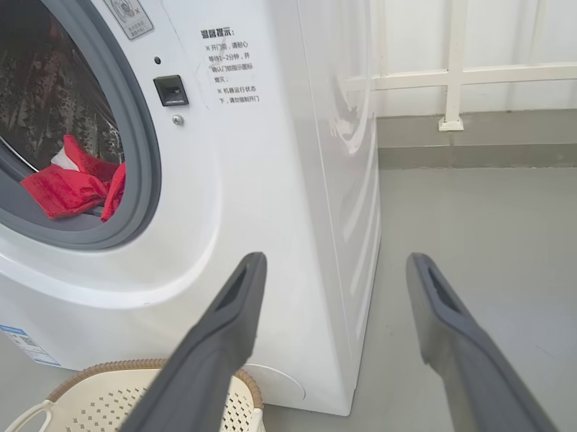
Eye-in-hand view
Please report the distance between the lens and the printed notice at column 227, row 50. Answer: About 204 mm from the camera.
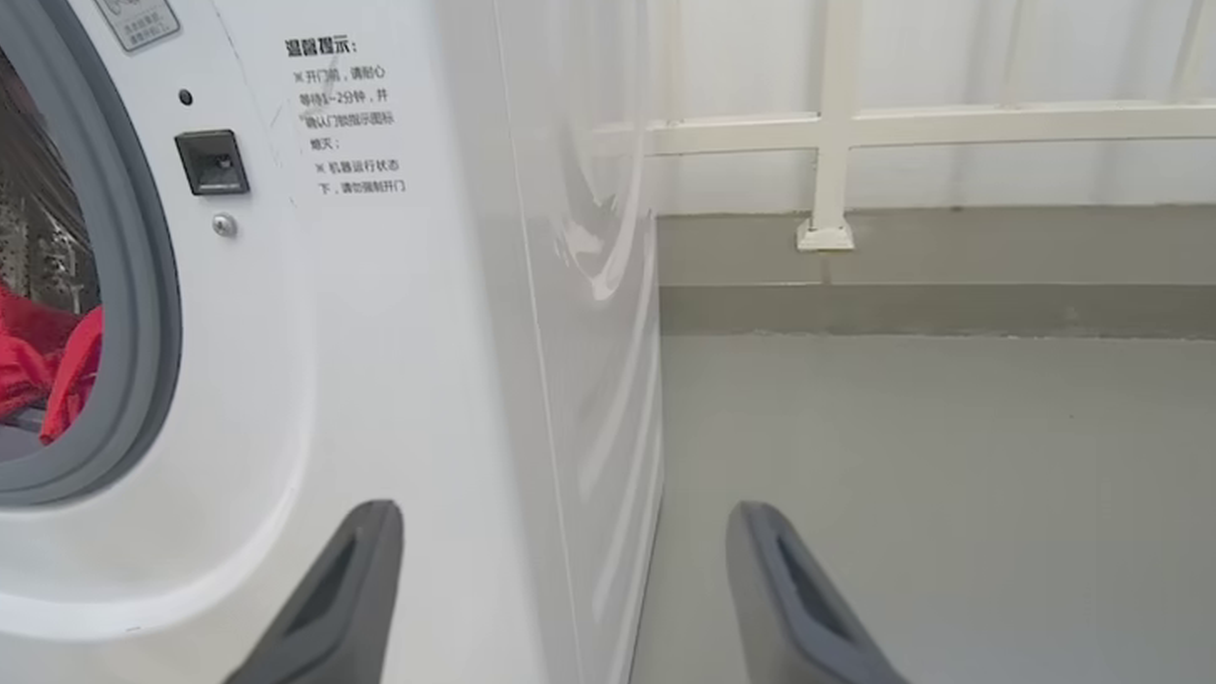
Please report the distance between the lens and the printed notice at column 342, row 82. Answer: About 221 mm from the camera.
